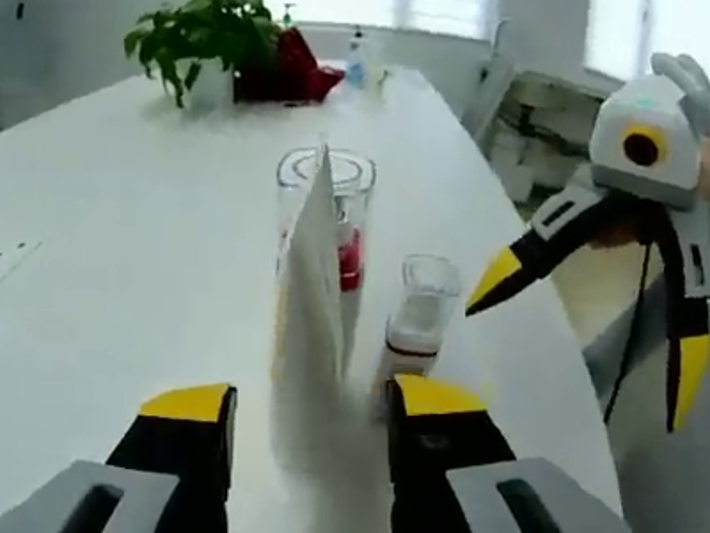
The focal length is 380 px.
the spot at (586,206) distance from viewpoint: 21.3 centimetres.
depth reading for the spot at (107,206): 40.8 centimetres.
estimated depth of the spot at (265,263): 36.0 centimetres.
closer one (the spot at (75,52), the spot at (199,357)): The spot at (199,357).
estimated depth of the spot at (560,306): 34.5 centimetres.
